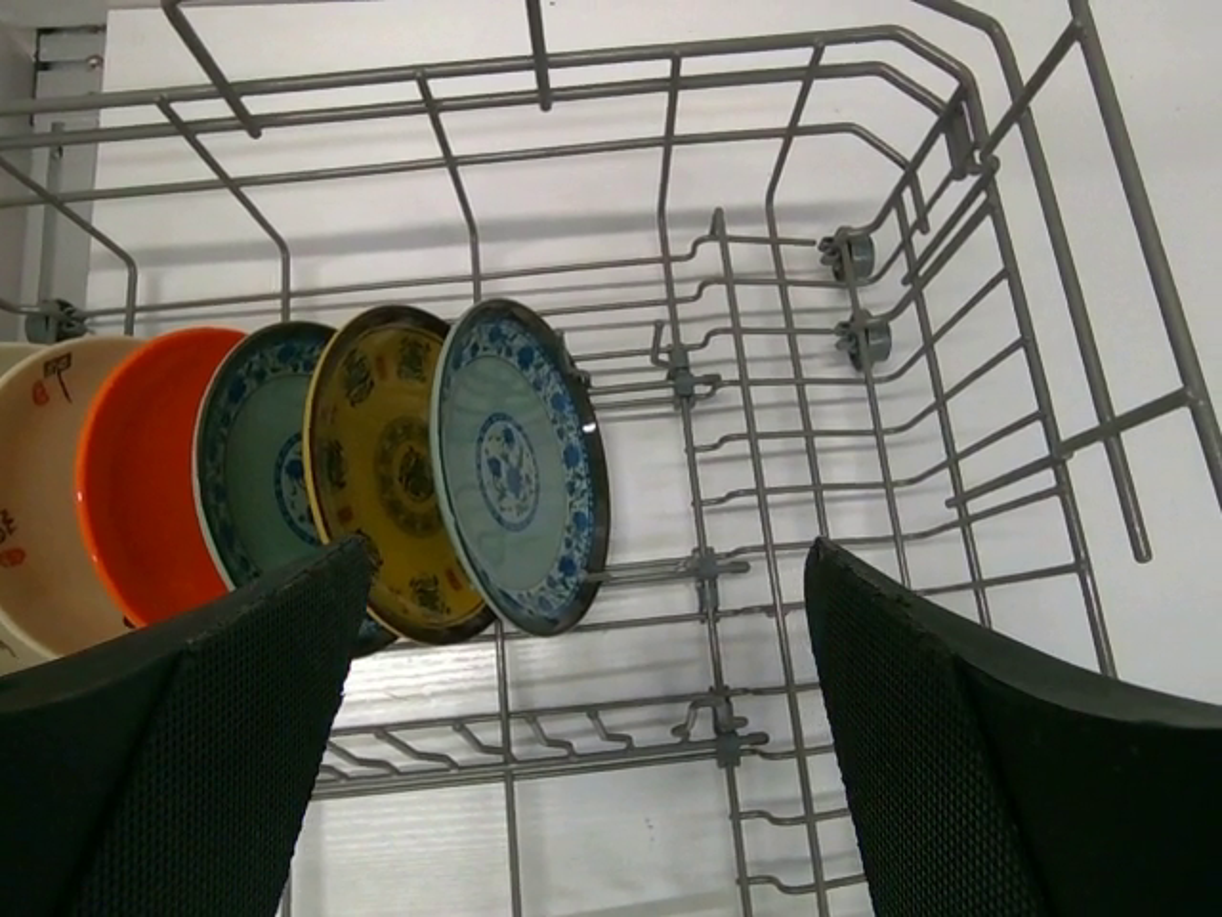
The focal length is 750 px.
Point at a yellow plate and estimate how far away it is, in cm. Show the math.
Position in the image: (392, 469)
Edges: (362, 314), (413, 638)
Apparent size = √((413 - 362)² + (638 - 314)²) = 328 px
True size ≈ 13.4 cm
Depth = focal length × true size / apparent size = 750 × 13.4 / 328 = 30.6 cm
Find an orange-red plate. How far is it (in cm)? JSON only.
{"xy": [153, 469], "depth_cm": 30.1}
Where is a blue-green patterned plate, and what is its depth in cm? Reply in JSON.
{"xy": [258, 459], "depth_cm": 31.0}
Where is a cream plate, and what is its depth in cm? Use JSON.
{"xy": [39, 497], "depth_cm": 29.8}
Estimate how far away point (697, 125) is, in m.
0.488
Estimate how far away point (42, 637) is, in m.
0.283
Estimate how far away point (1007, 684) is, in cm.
7.8
